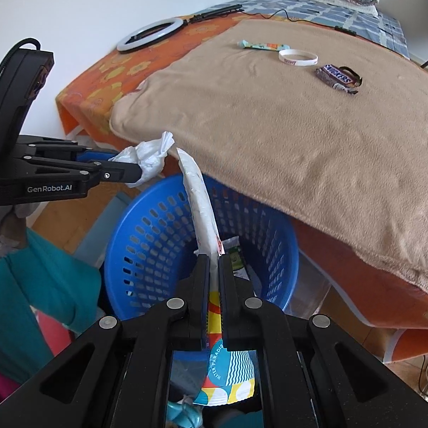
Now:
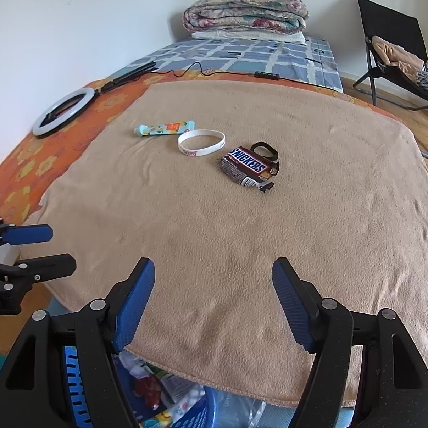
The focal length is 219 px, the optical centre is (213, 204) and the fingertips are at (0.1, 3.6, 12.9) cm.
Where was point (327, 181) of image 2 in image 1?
[396, 104]
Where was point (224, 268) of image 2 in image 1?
[324, 132]
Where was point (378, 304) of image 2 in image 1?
out of view
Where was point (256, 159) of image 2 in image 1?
[344, 74]
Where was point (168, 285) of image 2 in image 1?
[277, 136]
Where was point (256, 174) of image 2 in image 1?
[344, 83]
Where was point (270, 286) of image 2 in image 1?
[359, 151]
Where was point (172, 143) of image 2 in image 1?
[273, 55]
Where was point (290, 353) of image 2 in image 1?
[377, 206]
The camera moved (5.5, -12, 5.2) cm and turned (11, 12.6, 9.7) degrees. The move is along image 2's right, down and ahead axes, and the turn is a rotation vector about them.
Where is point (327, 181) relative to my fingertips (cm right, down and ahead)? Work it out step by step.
In image 1: (396, 104)
Lens distortion: too large to triangulate
Estimated depth ≈ 26.3 cm
Right of the camera ≈ 15.3 cm
Down from the camera ≈ -3.1 cm
From the fingertips = (right, down, depth) − fingertips = (15.3, -3.1, 26.3) − (0.1, 3.6, 12.9) = (15.2, -6.7, 13.4) cm
If I closed now, would that point be between the fingertips? no
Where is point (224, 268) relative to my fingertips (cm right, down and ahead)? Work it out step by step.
In image 1: (324, 132)
Lens distortion: too large to triangulate
Estimated depth ≈ 21.0 cm
Right of the camera ≈ 1.1 cm
Down from the camera ≈ 6.4 cm
From the fingertips = (right, down, depth) − fingertips = (1.1, 6.4, 21.0) − (0.1, 3.6, 12.9) = (1.0, 2.8, 8.1) cm
If I closed now, would that point be between the fingertips? no
